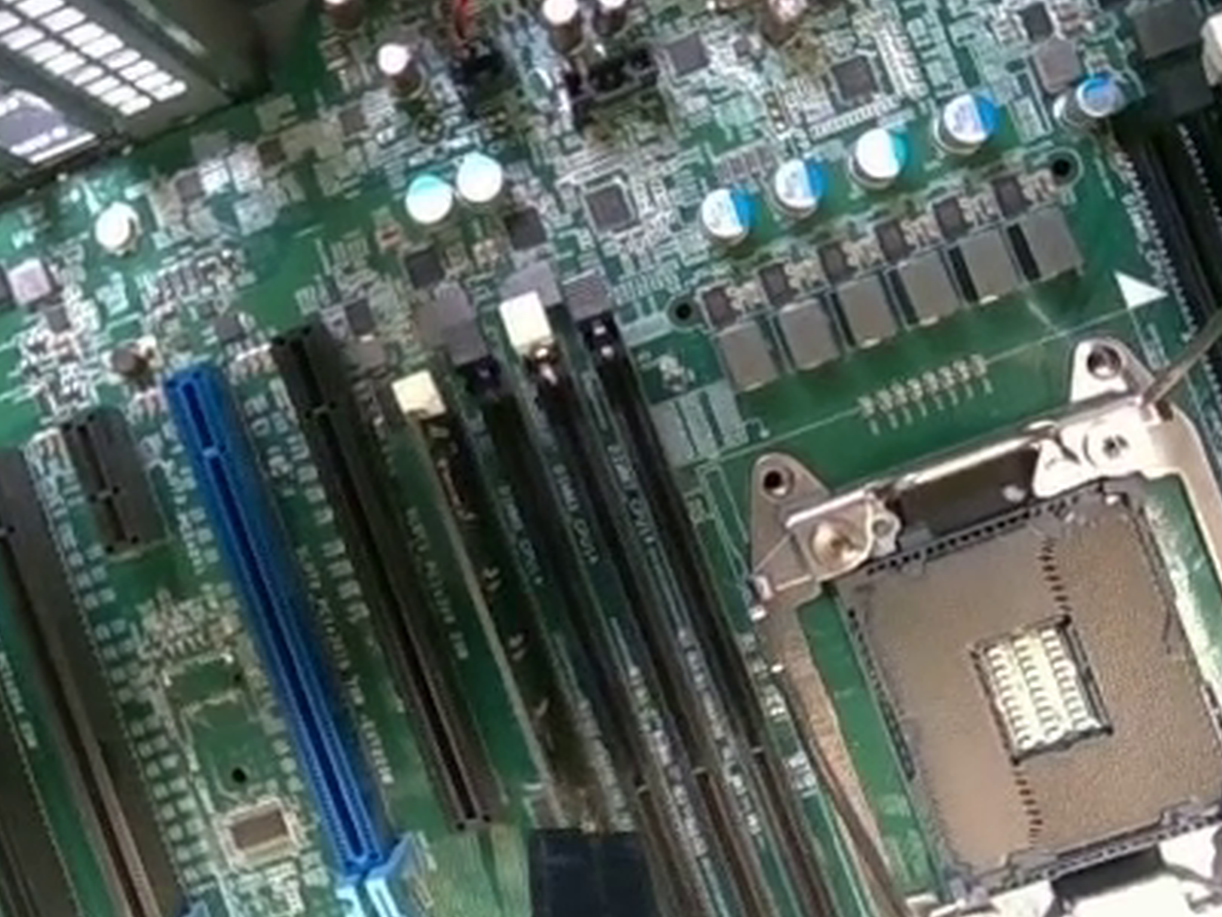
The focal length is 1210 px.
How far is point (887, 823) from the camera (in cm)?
20.2
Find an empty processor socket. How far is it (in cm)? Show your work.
Pixel: (1028, 689)
Opposite edges: (980, 523), (1102, 859)
Size in pixels = √((1102 − 980)² + (859 − 523)²) = 357 px
Actual size ≈ 5.9 cm
Depth = focal length × actual size / size in pixels = 1210 × 5.9 / 357 = 20.0 cm
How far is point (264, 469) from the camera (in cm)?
21.5
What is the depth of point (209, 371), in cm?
20.6
